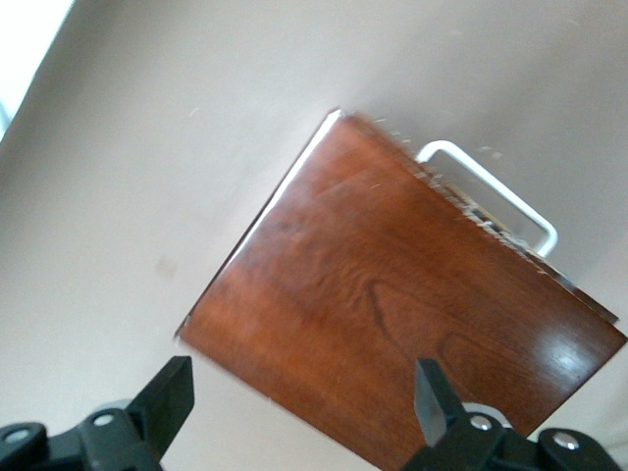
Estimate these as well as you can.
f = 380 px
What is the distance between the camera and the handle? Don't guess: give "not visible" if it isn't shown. 20.4 in
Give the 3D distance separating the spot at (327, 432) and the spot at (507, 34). 20.1 in
